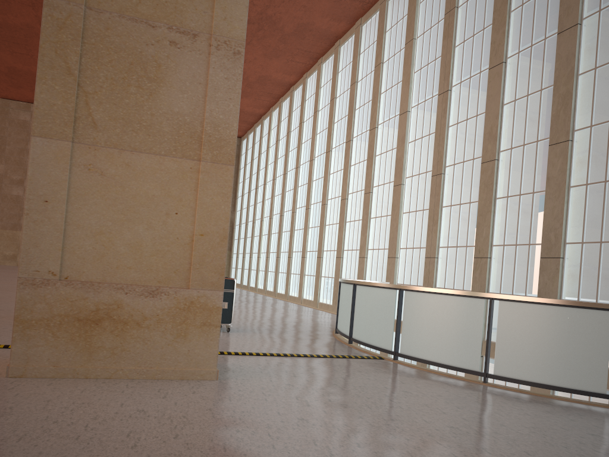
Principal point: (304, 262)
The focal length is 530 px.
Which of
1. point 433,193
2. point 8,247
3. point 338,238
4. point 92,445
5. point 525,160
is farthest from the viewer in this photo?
point 8,247

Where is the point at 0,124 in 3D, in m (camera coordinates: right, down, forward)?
(-31.80, -14.52, 55.02)

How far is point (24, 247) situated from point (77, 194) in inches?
42.7

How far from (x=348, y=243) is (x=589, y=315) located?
2169 centimetres

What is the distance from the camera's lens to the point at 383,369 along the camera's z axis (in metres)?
10.9

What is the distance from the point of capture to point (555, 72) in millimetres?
16369

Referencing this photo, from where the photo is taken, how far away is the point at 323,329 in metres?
17.9

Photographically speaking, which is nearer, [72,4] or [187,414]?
[187,414]

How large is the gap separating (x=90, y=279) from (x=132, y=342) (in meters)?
1.15

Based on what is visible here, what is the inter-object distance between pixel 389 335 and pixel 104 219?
7.14 meters

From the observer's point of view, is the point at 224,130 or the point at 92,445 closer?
the point at 92,445

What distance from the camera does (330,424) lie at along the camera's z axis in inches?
260

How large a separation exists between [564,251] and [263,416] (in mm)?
12340

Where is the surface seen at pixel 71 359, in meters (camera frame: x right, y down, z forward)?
(-3.50, 1.44, 7.89)

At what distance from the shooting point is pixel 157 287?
8314 mm

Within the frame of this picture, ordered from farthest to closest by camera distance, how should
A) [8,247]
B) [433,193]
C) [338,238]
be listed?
[8,247], [338,238], [433,193]

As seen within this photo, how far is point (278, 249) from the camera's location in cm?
4387

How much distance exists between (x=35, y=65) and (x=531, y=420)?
48750 millimetres

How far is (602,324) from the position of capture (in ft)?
30.2

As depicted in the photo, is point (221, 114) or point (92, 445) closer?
point (92, 445)

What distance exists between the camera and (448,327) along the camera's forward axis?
36.0 ft

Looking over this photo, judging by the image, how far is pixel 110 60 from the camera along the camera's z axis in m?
8.06

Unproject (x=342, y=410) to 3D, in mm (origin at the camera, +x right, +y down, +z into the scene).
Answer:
(527, 2054, 7345)
